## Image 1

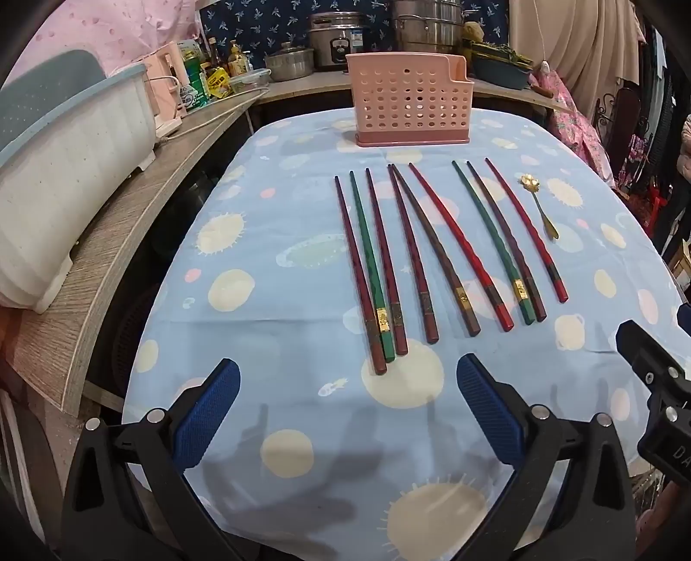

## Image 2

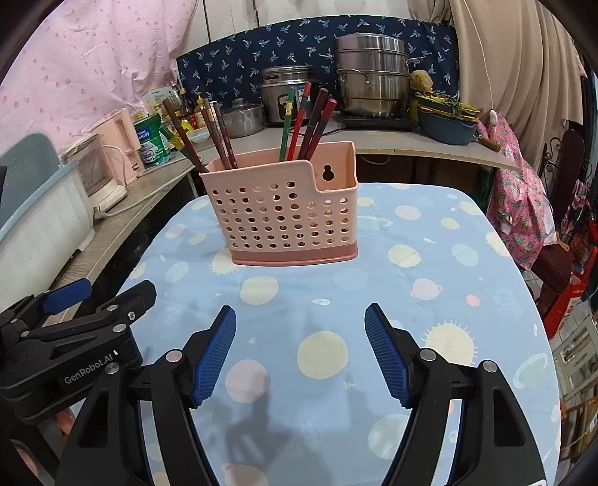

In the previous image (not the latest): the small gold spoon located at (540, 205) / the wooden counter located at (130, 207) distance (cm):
50.5
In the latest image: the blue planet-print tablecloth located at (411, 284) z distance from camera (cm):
26.6
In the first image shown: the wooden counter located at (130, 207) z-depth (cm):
24.0
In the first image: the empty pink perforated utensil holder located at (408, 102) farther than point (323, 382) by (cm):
14.0
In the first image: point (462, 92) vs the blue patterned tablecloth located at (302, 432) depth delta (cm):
14.5
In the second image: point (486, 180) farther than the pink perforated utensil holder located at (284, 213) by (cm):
37.6
